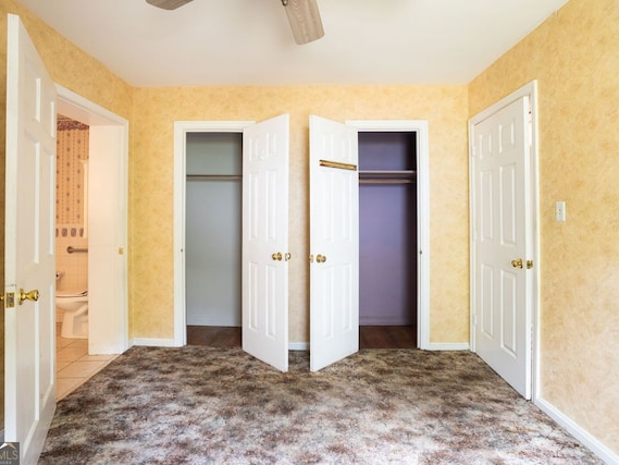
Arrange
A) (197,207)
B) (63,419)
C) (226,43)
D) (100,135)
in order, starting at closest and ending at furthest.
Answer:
(63,419) < (226,43) < (100,135) < (197,207)

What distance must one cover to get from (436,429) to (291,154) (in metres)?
2.40

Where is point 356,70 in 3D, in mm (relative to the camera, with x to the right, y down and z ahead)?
(397, -1390, 2695)

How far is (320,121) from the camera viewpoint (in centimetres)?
258

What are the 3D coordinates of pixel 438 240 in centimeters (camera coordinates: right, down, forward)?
(123, 7, 302)

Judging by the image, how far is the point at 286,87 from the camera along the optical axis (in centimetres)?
300

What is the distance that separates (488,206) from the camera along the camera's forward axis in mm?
2680

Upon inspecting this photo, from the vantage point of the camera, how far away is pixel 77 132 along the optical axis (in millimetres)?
3684

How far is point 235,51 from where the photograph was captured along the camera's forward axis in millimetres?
2384

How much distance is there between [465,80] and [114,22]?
9.35ft

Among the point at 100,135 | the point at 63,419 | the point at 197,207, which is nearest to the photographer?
the point at 63,419

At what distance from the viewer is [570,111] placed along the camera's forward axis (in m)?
1.88

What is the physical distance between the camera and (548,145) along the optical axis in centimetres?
205

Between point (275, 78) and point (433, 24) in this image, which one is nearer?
point (433, 24)

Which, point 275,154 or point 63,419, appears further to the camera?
point 275,154

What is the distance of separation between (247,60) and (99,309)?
101 inches

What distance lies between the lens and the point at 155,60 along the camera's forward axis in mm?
2491

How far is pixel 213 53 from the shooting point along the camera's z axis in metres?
2.41

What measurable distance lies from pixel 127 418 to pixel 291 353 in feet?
4.56

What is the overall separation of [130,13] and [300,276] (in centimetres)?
233

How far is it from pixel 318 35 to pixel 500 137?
1.67 m

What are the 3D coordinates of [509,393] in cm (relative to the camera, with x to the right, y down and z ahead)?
(141, 114, 226)
